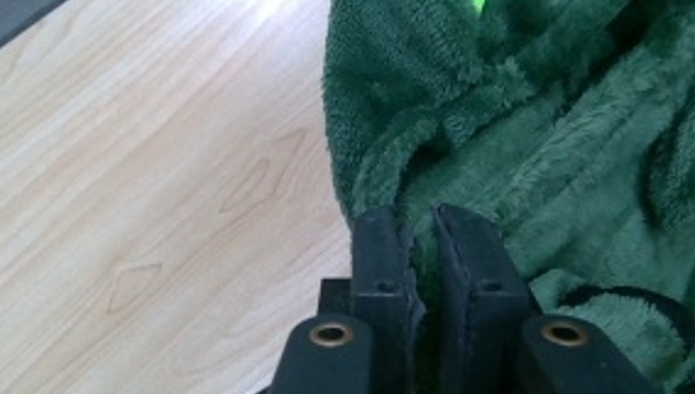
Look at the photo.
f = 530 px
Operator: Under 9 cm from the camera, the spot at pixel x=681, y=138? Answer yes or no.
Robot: no
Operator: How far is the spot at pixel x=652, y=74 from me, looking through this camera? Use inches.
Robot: approx. 4.8 in
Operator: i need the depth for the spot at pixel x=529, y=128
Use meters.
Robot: approx. 0.115 m
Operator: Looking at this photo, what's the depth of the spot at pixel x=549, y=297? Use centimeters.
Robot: approx. 9.9 cm
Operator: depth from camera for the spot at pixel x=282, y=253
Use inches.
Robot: approx. 9.9 in
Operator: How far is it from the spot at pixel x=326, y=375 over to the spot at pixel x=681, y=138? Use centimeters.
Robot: approx. 11.9 cm
